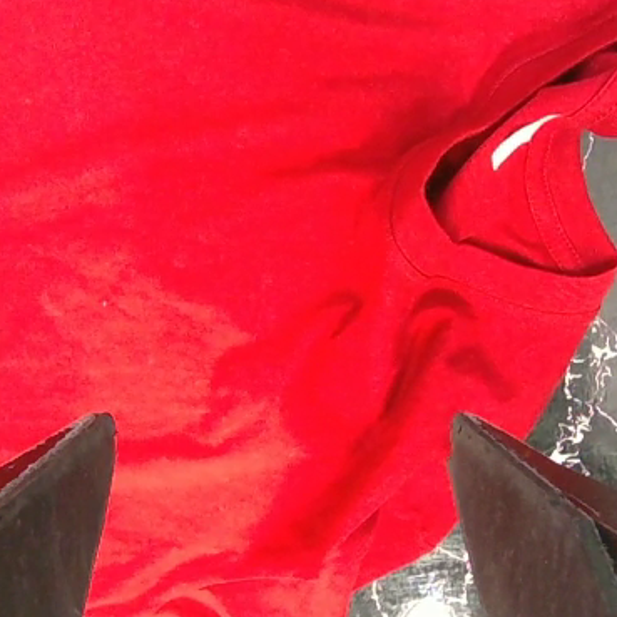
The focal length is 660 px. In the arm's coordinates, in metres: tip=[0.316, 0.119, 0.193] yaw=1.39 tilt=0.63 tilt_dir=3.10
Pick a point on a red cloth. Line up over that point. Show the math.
Red cloth: at (66, 176)
Going straight down, the gripper lands at: (321, 293)
Offset right in the picture ≈ -0.122 m
Offset up in the picture ≈ 0.057 m
Picture right, in the arm's axes = (cos(yaw), sin(yaw)) = (cos(1.39), sin(1.39)) = (0.180, 0.984)
Picture up, in the arm's axes = (-sin(yaw), cos(yaw)) = (-0.984, 0.180)
Move = offset right × picture right + offset up × picture up = -0.122 × (0.180, 0.984) + 0.057 × (-0.984, 0.180) = (-0.078, -0.110) m
Target = tip + move = (0.316, 0.119) + (-0.078, -0.110) = (0.238, 0.009) m
Length of the move = √((-0.078)² + (-0.110)²) = 0.135 m
Lined up already (within 0.02 m)? 0.135 ≥ 0.02, so no
